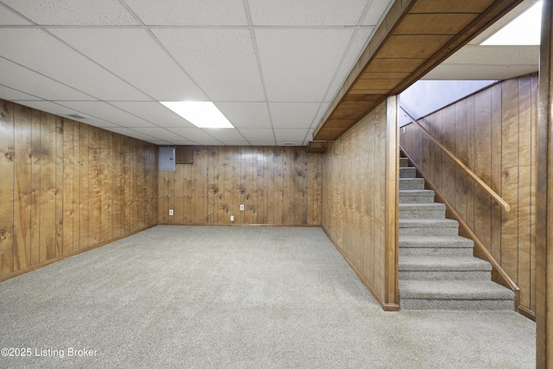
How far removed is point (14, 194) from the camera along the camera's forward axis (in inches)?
101

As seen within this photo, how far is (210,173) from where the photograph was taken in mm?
5559

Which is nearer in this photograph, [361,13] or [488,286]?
[361,13]

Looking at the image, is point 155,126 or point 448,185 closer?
point 448,185

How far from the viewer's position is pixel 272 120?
3.13m

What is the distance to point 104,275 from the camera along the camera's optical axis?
260cm

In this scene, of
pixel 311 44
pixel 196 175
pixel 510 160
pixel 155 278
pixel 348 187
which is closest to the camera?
pixel 311 44

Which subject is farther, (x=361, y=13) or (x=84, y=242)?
(x=84, y=242)

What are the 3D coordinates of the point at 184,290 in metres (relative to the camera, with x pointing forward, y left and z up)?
(2.26, 0.97, -1.13)

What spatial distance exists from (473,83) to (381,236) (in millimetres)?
2067

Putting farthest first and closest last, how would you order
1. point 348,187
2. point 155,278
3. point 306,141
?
point 306,141 > point 348,187 > point 155,278

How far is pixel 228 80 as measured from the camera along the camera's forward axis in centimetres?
188

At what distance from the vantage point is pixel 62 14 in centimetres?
115

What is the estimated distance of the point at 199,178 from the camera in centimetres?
558

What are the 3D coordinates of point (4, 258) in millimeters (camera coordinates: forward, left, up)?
(2449, 3118, -853)

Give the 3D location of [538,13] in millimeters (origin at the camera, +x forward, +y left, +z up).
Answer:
(1196, -1470, 959)

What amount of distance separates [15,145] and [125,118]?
1189mm

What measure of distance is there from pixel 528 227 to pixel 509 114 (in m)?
1.06

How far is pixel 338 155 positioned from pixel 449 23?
2824mm

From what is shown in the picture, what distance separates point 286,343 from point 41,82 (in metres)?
3.08

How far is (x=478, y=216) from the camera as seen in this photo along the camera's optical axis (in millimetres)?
2363

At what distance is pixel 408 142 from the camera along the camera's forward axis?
152 inches

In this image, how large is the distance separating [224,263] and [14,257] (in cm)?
244
